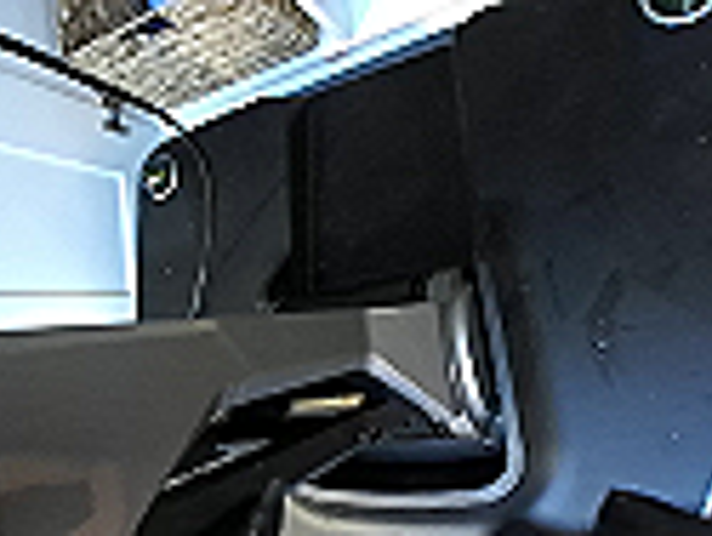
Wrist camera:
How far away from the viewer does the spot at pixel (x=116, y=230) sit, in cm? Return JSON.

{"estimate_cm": 77.5}

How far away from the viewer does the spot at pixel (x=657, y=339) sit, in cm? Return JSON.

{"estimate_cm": 34.5}

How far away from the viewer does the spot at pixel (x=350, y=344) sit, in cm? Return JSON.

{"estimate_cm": 24.7}

